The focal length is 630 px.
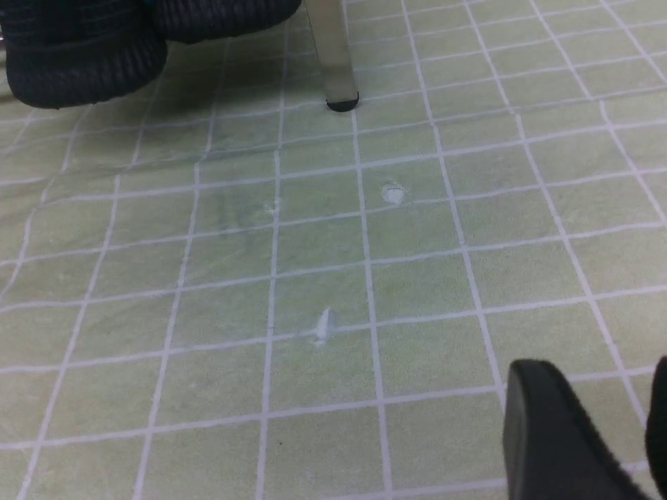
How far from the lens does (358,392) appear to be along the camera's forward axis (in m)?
0.262

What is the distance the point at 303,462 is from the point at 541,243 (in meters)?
0.156

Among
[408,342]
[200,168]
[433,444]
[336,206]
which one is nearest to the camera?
[433,444]

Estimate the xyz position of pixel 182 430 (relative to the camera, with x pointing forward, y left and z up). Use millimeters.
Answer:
(262, 62, -75)

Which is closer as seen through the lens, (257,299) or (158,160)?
(257,299)

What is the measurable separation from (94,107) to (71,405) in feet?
0.870

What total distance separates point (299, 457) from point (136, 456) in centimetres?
6.7

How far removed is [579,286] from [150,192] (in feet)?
0.815

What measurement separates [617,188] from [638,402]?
13.0 cm

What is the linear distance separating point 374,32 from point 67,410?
0.352m

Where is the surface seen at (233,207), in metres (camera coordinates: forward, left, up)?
(0.361, 0.057, 0.024)

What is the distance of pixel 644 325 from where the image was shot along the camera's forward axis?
0.265m

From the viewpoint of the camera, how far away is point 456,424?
9.63 inches

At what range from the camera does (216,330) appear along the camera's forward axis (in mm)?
298

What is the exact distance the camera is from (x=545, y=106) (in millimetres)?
388

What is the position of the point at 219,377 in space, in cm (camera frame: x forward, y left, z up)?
(27.8, 5.0, -5.6)

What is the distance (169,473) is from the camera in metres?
0.249

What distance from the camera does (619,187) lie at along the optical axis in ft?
1.072

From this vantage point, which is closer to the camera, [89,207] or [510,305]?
[510,305]

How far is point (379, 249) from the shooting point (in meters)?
0.321

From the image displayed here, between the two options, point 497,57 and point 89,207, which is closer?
point 89,207

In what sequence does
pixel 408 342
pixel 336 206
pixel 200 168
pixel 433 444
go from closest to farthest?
pixel 433 444
pixel 408 342
pixel 336 206
pixel 200 168

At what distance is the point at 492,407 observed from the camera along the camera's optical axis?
248mm
